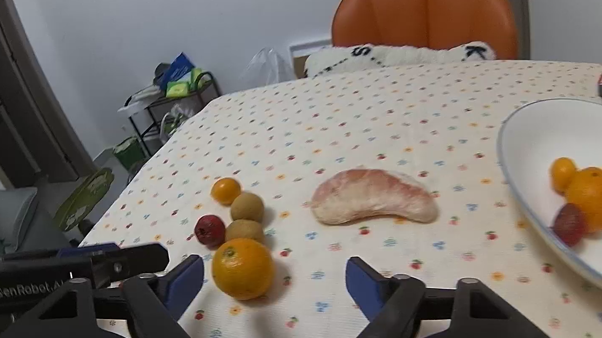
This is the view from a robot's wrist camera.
If the camera panned right, would the white bowl at pixel column 521, row 161's distance from the centre of the view grow? Return JSON.
=> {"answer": "no"}
If I flick the white bowl at pixel column 521, row 161 sideways toward whichever left-or-right border of the image is closest, does it go right or left? Return JSON.
=> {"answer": "right"}
